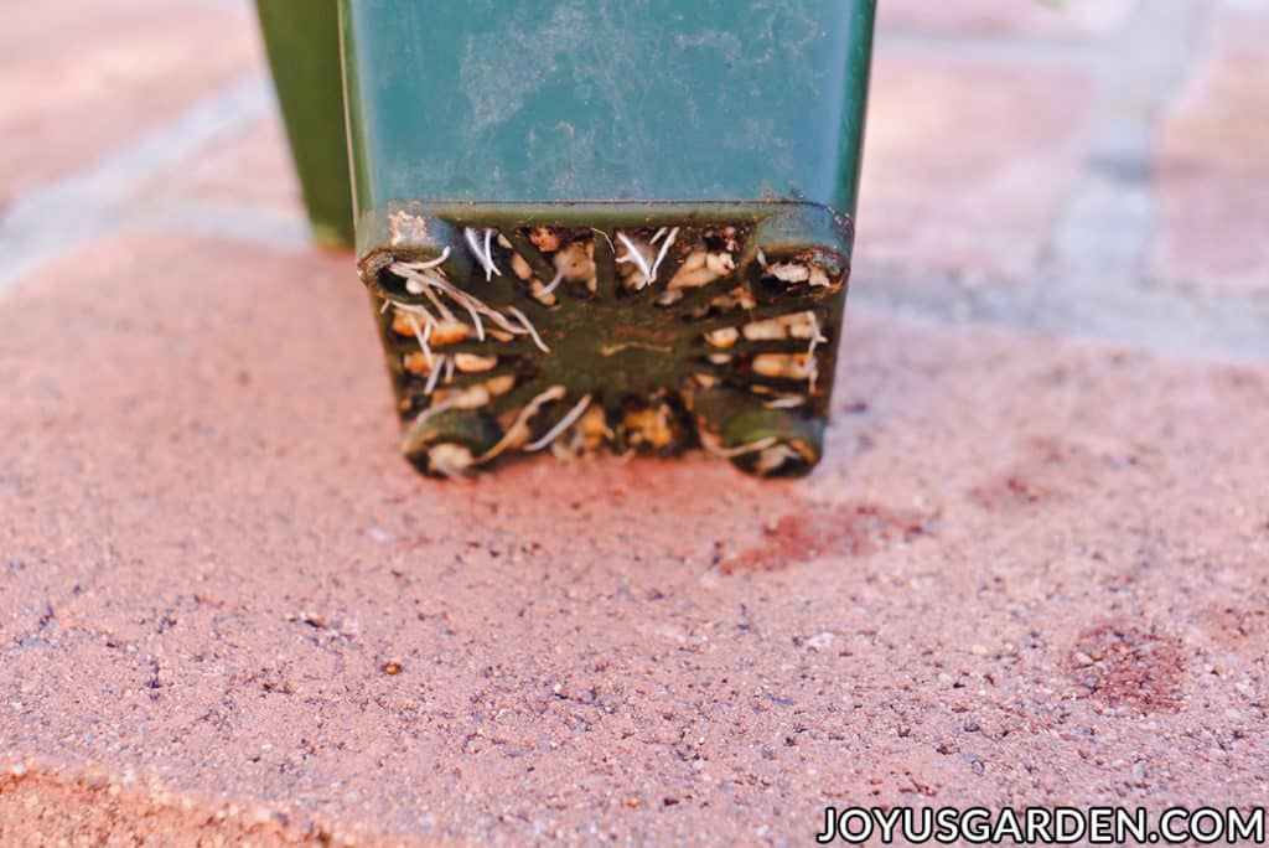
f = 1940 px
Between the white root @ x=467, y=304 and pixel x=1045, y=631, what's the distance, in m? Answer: 0.090
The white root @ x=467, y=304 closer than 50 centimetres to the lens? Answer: Yes.
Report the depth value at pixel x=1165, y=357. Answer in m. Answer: 0.318
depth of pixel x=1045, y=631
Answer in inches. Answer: 10.3
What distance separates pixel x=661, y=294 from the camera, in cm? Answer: 26.1
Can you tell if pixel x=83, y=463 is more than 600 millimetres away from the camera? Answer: No.
